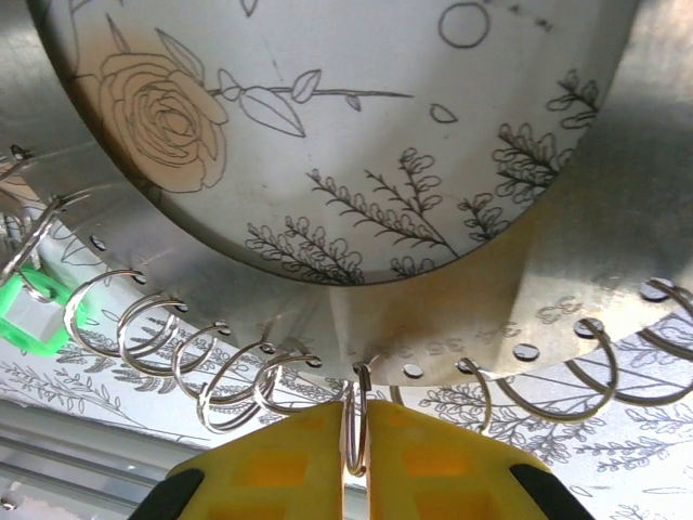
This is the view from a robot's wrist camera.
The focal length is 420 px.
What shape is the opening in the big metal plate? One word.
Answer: round
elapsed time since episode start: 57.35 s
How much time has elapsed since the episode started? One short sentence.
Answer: 57.35 s have elapsed since the episode started.
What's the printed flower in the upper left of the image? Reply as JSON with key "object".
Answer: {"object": "rose"}
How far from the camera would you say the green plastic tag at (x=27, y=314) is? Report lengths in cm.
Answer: 12.3
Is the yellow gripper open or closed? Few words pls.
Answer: closed or nearly closed
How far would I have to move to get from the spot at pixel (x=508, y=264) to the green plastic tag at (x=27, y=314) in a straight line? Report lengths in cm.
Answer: 13.3
